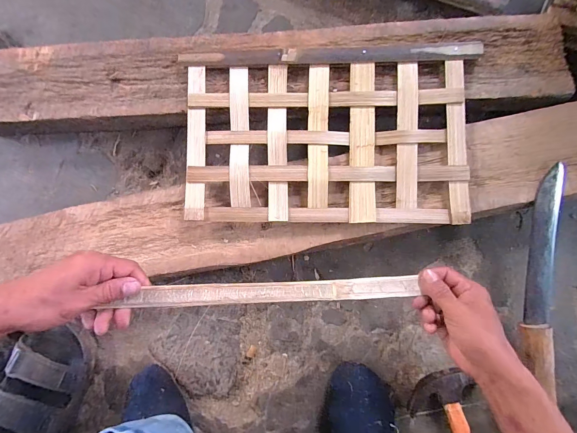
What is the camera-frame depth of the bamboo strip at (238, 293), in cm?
33.4
